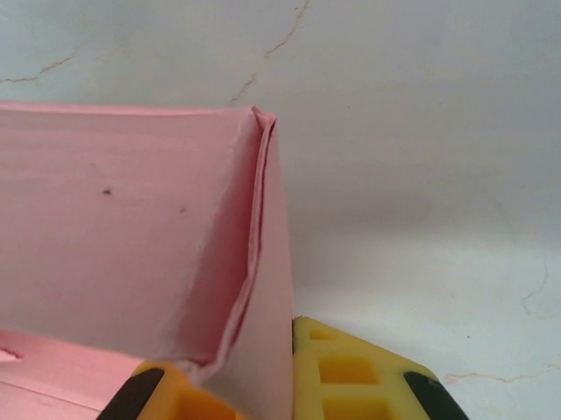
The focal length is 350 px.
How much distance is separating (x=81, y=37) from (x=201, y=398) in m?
0.231

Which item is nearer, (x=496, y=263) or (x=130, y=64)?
(x=496, y=263)

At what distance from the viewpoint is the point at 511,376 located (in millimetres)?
139

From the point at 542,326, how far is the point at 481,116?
8.8 cm

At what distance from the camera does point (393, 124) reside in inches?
6.03

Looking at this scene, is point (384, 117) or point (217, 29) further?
point (217, 29)

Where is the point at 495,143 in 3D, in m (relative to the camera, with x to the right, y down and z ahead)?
(0.089, -0.027, 0.141)

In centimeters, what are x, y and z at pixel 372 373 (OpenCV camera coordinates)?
(1.8, 3.1, 6.5)

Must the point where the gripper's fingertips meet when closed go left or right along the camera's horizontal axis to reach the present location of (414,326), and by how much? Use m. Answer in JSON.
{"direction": "right", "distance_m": 0.058}

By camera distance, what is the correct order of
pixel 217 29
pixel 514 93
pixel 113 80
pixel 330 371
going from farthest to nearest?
pixel 113 80 → pixel 217 29 → pixel 514 93 → pixel 330 371

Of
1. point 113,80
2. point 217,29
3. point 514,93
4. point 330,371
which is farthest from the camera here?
point 113,80

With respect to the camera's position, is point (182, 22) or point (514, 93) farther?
point (182, 22)

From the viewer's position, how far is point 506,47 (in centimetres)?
14.0

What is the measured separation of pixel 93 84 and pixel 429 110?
7.43 inches

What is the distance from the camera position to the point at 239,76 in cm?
17.6

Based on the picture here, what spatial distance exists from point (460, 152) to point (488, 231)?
35mm

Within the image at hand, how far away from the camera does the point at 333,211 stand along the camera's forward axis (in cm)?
16.1

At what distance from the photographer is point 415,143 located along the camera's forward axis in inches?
5.92

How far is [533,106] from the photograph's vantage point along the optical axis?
5.39 inches

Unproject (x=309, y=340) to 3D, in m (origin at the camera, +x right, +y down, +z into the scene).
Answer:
(0.007, 0.029, 0.075)

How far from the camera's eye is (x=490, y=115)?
141mm

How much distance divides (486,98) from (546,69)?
0.023 m

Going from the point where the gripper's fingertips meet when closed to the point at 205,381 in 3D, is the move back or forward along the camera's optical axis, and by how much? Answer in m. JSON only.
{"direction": "back", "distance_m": 0.034}

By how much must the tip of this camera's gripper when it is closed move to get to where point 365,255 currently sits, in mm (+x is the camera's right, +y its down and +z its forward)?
(38, -13, 63)

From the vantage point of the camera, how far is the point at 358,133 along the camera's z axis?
158mm

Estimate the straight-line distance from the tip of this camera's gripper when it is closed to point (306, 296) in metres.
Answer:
0.072

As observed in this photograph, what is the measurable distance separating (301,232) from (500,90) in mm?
103
